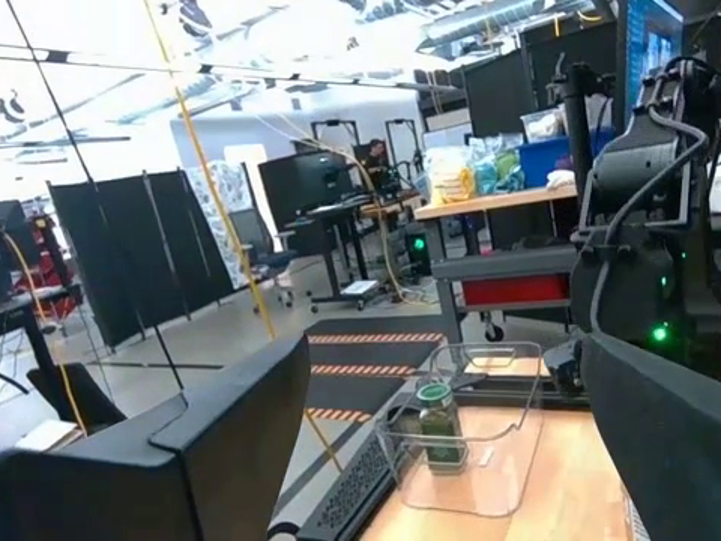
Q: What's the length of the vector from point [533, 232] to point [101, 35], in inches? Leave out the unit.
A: 198.9
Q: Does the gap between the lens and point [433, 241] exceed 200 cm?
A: yes
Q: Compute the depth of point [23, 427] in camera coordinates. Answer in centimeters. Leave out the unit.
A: 307.9
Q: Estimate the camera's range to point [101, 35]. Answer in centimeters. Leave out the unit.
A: 533.3
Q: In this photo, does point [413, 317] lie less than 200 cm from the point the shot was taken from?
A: no
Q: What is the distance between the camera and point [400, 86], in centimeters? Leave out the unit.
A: 560.4
